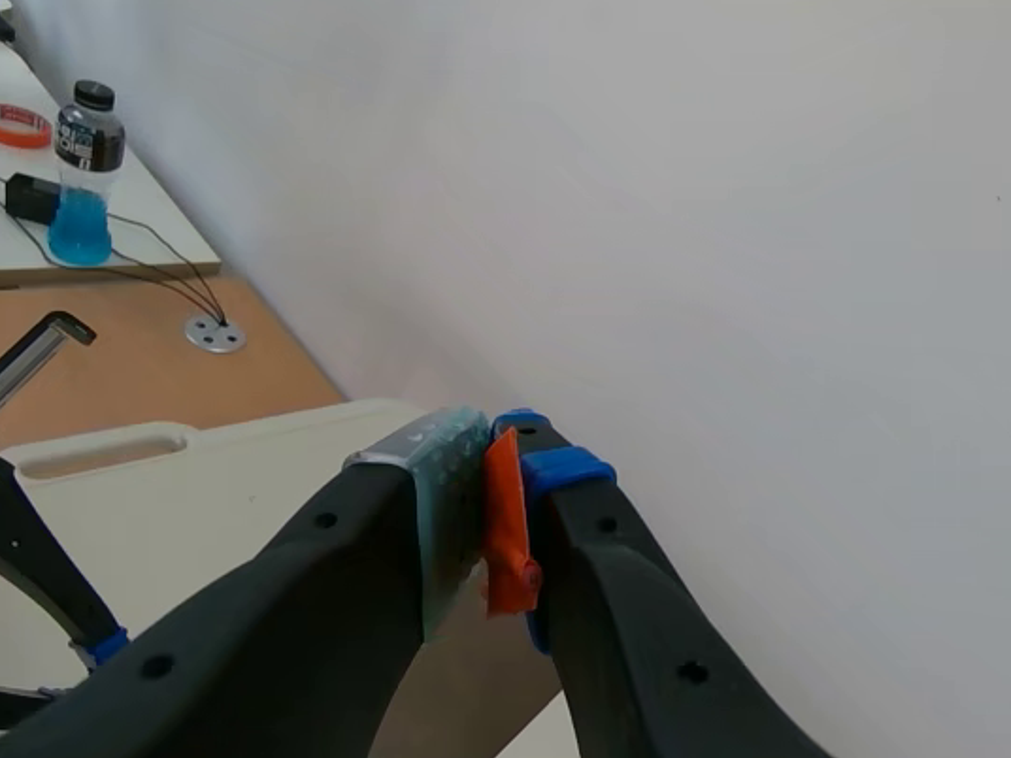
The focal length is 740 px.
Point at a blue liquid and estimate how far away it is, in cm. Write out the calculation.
Location: (82, 240)
Edges: (81, 189), (81, 264)
Span in pixels = 264 - 189 = 75 px
Physical span ≈ 9.2 cm
Depth = focal length × physical span / span in pixels = 740 × 9.2 / 75 = 90.8 cm
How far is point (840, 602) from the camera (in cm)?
61.5
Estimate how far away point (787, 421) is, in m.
0.612
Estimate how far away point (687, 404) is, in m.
0.666
